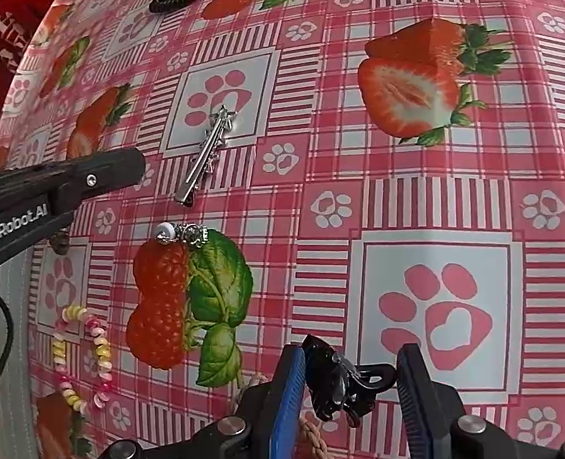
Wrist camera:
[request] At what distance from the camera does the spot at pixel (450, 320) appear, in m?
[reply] 0.135 metres
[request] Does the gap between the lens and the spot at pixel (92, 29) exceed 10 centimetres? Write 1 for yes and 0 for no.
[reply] 1
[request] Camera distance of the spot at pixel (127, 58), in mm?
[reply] 282 millimetres
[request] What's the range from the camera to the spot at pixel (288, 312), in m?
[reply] 0.165 metres
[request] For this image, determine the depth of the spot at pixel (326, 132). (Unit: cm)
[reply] 18.2 centimetres
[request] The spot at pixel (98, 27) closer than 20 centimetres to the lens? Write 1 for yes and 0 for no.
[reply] 0
